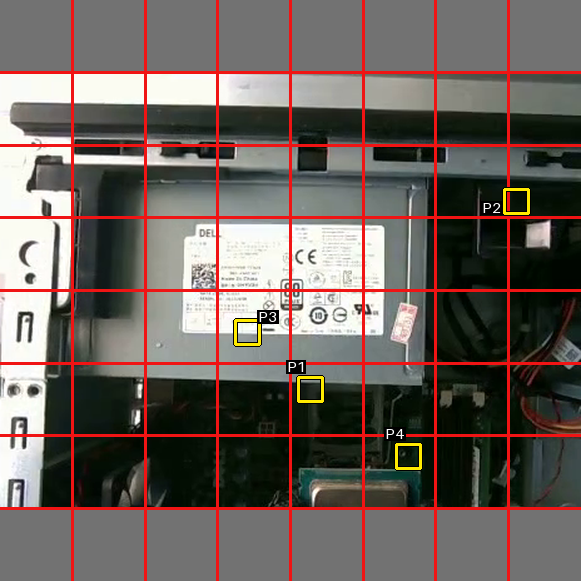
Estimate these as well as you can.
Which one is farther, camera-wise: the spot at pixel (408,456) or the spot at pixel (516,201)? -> The spot at pixel (408,456).
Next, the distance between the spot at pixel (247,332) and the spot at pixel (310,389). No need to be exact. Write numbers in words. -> Fourteen centimetres.
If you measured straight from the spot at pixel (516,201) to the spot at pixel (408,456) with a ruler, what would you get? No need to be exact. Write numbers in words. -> Twenty centimetres.
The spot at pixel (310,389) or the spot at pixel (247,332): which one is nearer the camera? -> The spot at pixel (247,332).
